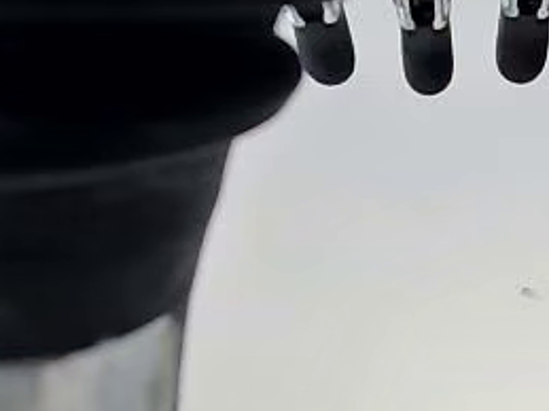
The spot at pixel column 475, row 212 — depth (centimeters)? About 56.9cm.
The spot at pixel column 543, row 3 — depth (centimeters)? About 15.4cm.
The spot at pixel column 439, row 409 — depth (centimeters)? About 65.8cm.
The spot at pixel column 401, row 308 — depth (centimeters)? About 63.6cm.
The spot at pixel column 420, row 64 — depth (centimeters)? About 18.1cm.
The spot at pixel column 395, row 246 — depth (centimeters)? About 61.5cm.
